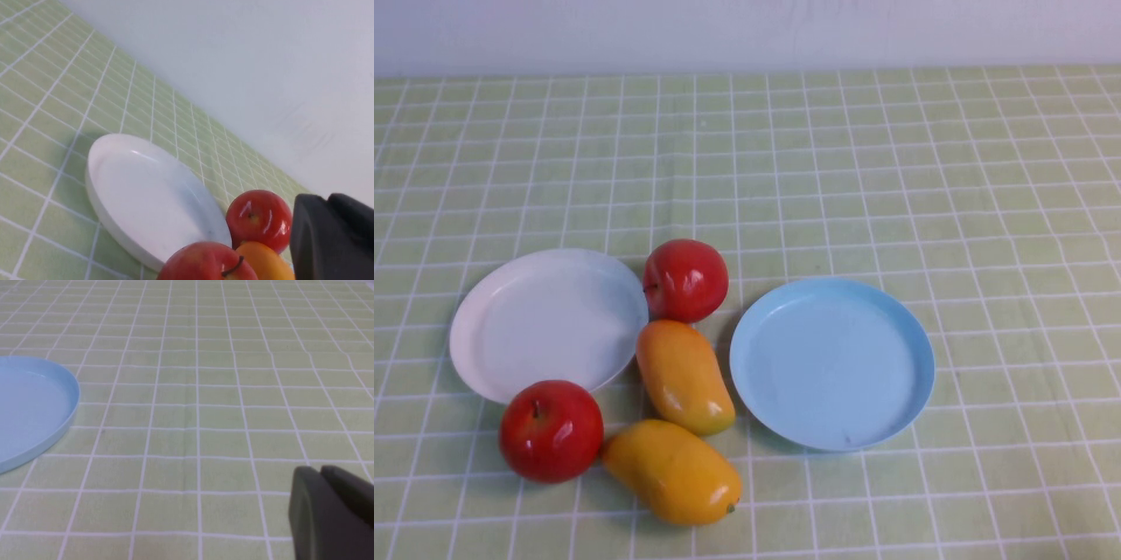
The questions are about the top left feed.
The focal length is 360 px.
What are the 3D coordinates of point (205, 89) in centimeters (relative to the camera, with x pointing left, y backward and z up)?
(-4.0, -78.2, 10.9)

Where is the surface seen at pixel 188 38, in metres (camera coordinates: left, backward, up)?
(-0.004, -0.728, 0.203)

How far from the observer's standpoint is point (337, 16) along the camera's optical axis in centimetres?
71.0

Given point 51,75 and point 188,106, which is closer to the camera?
point 51,75

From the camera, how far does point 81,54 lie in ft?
1.914

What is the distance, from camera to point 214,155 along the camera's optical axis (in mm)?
646

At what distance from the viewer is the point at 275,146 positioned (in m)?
0.856

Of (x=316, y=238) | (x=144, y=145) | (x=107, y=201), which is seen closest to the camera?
(x=316, y=238)

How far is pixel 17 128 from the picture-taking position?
1.124ft

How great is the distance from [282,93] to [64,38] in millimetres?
454

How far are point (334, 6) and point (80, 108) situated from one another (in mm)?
530

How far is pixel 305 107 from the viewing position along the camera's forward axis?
2.645 feet

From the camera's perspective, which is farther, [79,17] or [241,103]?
[241,103]

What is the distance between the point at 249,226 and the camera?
41.5cm

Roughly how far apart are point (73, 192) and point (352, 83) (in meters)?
0.662

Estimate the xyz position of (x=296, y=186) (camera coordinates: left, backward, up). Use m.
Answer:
(-0.258, -0.862, -0.110)

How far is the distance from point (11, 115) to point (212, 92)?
0.495 metres

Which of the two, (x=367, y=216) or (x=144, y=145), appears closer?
(x=367, y=216)

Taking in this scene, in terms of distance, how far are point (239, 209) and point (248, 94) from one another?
40.3 centimetres

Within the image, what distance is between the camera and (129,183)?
39.3cm

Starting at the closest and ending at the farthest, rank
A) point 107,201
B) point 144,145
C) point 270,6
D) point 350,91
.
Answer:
point 107,201
point 144,145
point 270,6
point 350,91

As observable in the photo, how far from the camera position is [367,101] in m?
0.800
